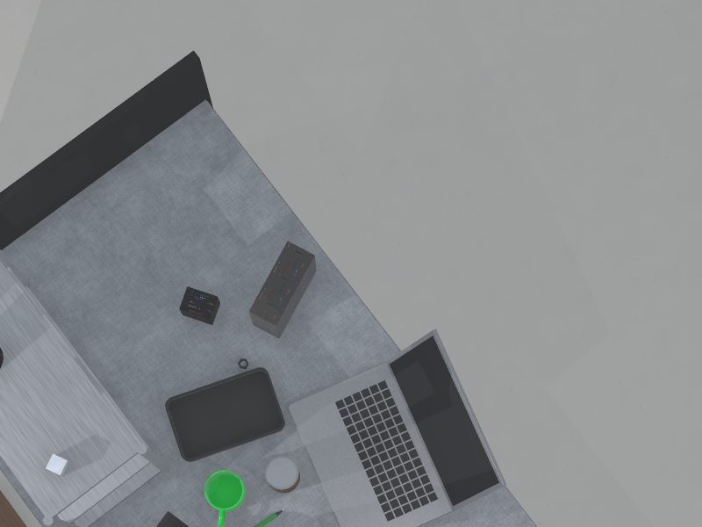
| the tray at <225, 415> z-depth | 427 cm. |
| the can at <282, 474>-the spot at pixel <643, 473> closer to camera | The can at <282, 474>. |
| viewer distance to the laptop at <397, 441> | 425 cm. |
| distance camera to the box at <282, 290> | 413 cm. |
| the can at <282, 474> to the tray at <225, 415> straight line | 21 cm. |
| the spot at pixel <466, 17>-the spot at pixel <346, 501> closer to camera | The spot at pixel <346, 501>. |
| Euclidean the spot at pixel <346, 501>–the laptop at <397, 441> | 16 cm. |
